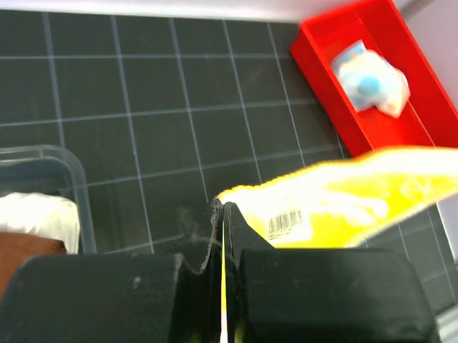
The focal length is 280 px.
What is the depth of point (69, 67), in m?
0.457
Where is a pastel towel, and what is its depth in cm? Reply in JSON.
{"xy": [371, 82], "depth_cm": 57.0}
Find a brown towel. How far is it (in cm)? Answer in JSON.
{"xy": [18, 246], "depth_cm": 32.8}
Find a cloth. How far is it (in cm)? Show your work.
Pixel: (45, 216)
Edges: (35, 234), (48, 195)
Apparent span = sqrt((48 - 35)^2 + (234 - 195)^2) = 41 px
Actual span ≈ 5.0 cm
Depth = focal length * actual span / apparent span = 280 * 5.0 / 41 = 34.1 cm
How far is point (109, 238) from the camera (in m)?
0.425
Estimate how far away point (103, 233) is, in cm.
42.4
